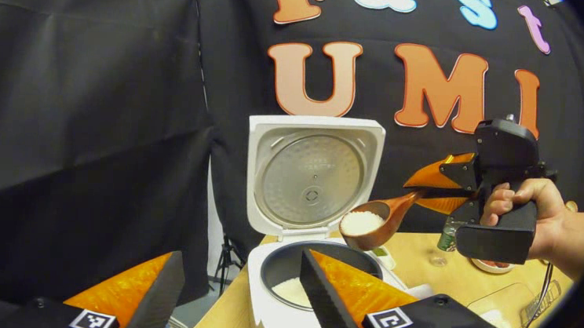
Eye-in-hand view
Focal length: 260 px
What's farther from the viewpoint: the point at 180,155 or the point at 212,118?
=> the point at 212,118
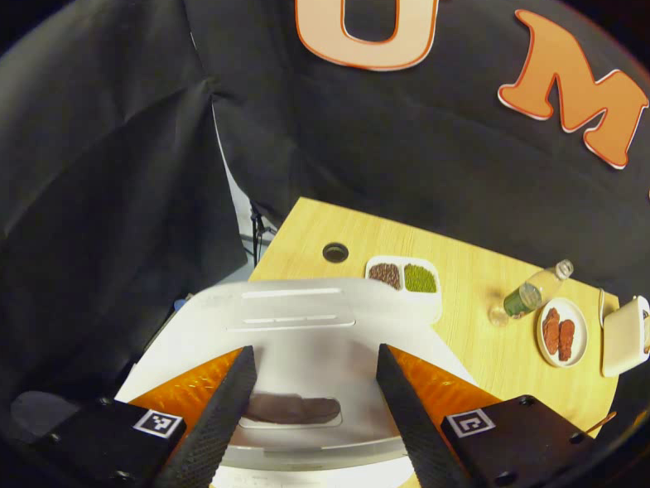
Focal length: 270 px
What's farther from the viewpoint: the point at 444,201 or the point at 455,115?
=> the point at 444,201
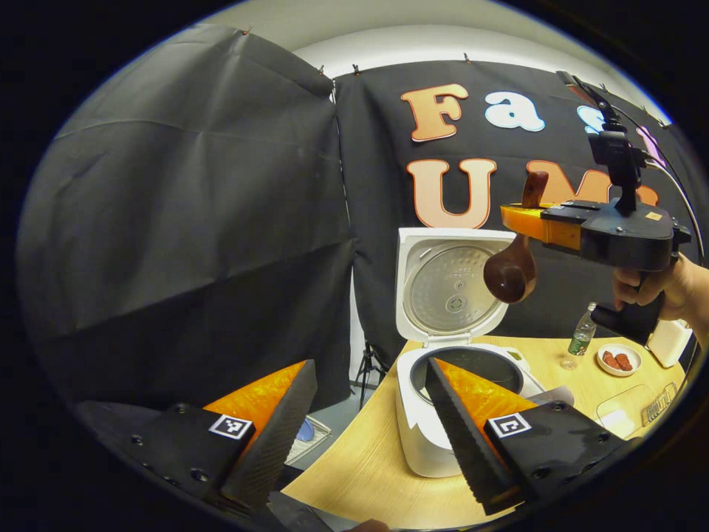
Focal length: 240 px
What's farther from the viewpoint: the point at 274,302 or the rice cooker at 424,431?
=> the point at 274,302
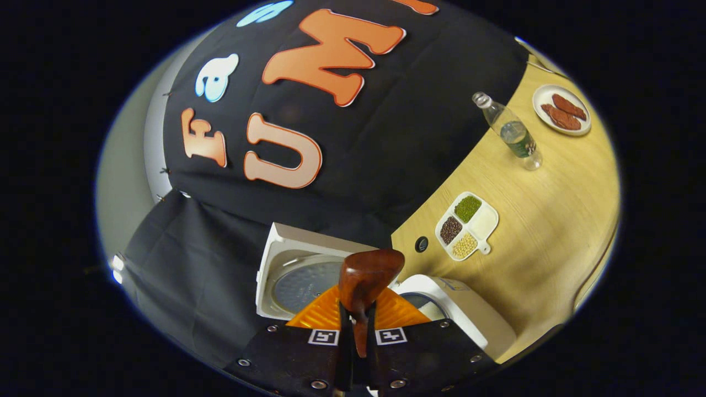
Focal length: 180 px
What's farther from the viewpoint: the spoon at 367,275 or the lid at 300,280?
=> the lid
